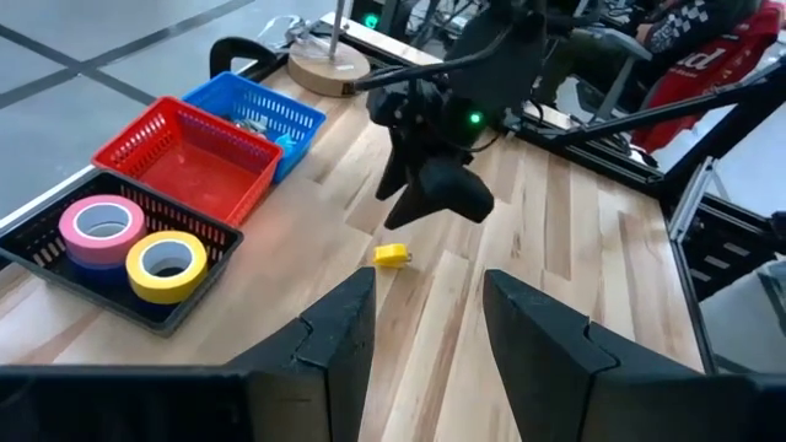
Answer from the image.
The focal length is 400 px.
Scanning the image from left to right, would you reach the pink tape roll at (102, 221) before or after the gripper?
Before
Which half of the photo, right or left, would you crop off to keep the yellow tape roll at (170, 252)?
Right
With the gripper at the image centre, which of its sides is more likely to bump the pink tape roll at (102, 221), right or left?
Left
